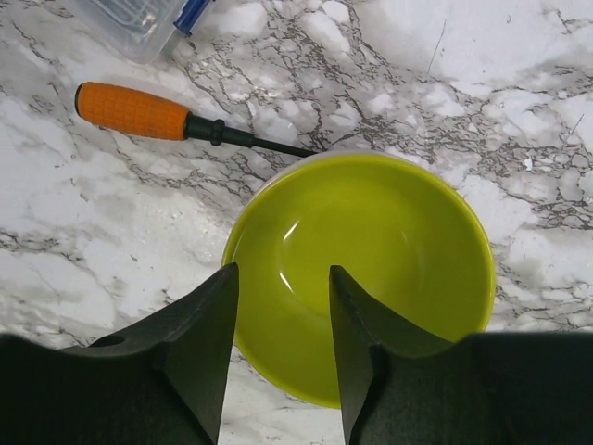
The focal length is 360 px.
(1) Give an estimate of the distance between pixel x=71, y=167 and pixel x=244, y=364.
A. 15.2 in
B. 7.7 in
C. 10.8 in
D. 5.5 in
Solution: B.
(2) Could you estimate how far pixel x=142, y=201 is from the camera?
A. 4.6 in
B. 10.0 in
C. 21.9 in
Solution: B.
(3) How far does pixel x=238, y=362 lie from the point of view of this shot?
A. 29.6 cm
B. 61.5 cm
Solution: A.
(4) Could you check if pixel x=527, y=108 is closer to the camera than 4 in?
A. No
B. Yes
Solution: A.
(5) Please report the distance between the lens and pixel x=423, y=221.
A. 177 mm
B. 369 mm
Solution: A.
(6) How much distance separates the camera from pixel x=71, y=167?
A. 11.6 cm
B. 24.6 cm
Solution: B.
